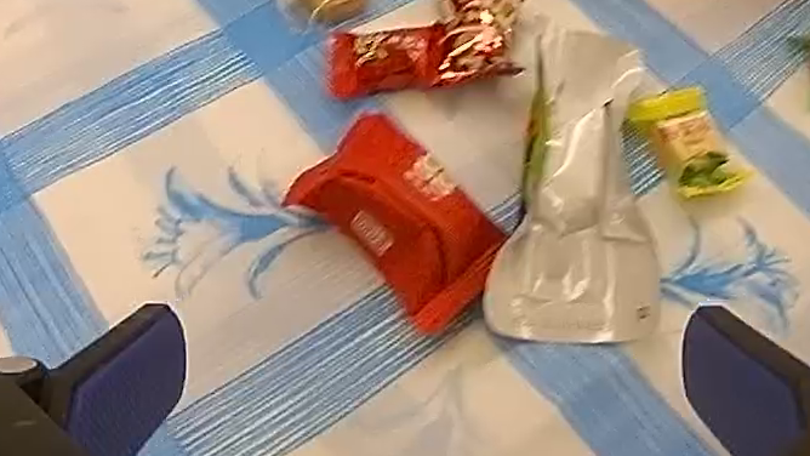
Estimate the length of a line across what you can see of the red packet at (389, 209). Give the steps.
Physical span ≈ 6.2 cm
Edges: (331, 154), (480, 295)
Apparent span = √((480 - 331)² + (295 - 154)²) = 205 px
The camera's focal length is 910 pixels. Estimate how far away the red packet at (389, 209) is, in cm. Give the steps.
Distance = focal length × physical span / apparent span = 910 × 6.2 / 205 = 27.5 cm
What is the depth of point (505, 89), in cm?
32.3
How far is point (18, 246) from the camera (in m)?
0.257
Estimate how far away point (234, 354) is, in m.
0.247
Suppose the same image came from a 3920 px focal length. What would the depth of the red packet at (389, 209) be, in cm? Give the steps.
Distance = focal length × physical span / apparent span = 3920 × 6.2 / 205 = 118.6 cm
